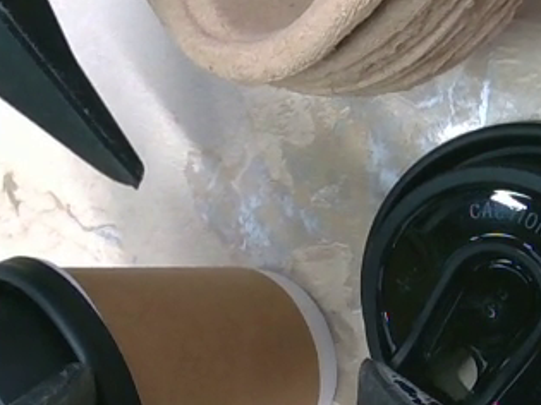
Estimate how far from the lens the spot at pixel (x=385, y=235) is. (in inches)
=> The spot at pixel (x=385, y=235) sits about 7.1 inches away.
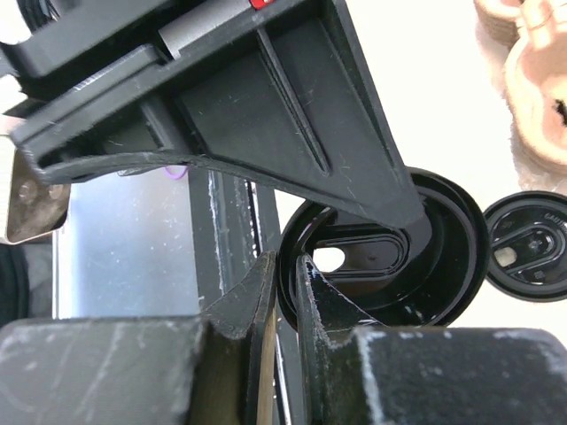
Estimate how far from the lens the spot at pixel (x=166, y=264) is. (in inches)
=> The spot at pixel (x=166, y=264) sits about 21.2 inches away.
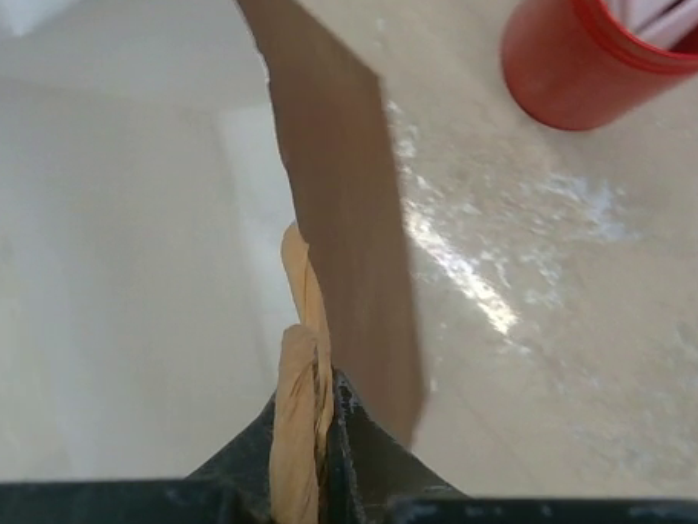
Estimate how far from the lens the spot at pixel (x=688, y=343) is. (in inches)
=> The spot at pixel (x=688, y=343) sits about 17.1 inches away.
